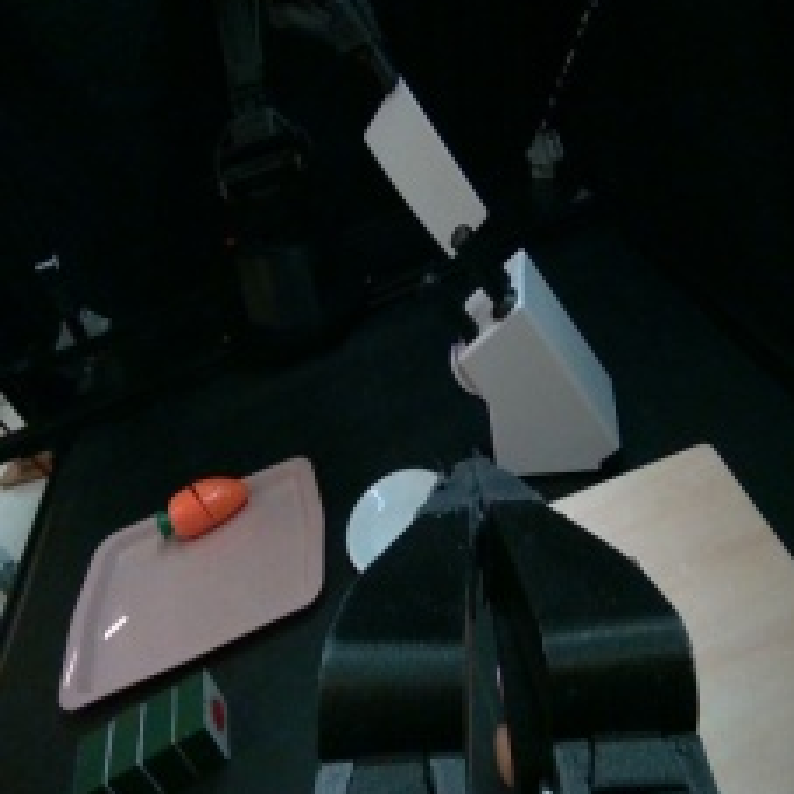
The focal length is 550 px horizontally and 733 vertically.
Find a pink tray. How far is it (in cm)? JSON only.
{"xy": [152, 606], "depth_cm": 49.0}
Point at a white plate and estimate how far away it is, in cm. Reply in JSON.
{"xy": [390, 505], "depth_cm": 50.0}
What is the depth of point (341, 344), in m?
0.730
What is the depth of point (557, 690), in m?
0.073
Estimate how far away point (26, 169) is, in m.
0.874
